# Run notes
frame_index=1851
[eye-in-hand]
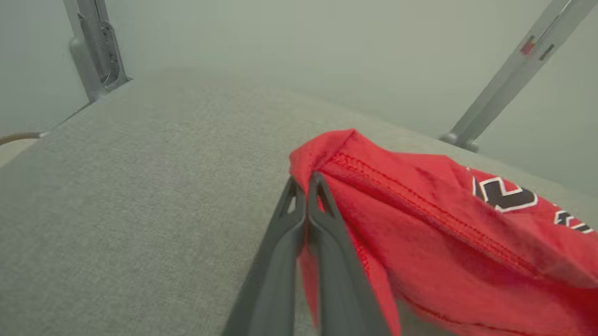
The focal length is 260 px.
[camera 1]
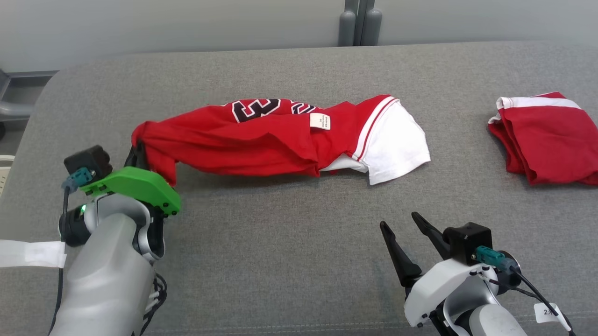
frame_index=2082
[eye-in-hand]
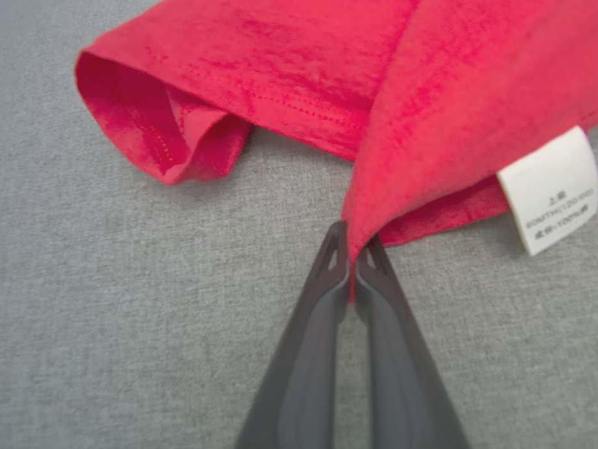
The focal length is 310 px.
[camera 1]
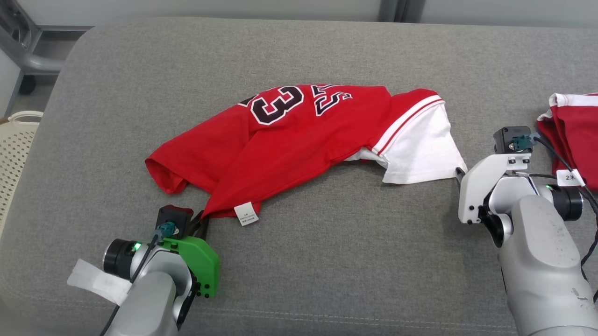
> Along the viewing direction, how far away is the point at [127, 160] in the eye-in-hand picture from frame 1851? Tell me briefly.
Estimated at 23.6 cm.
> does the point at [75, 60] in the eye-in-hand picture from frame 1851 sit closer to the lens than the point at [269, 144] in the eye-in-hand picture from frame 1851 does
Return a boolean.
false
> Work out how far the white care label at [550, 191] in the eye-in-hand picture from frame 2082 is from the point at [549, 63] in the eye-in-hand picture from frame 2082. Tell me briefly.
Looks like 3.7 cm.
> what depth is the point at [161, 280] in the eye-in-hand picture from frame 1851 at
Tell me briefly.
Roughly 17.3 cm.
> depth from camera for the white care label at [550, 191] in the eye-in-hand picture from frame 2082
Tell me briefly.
8.2 cm.
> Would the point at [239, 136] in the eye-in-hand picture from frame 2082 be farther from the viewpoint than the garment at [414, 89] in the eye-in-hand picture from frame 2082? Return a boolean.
true
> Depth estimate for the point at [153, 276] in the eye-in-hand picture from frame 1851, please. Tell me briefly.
Its depth is about 17.3 cm.
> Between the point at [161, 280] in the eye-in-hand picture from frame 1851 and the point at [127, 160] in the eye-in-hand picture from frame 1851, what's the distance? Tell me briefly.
Straight line: 12.5 cm.
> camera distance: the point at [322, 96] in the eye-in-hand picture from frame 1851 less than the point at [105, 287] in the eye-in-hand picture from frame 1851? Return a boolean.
false
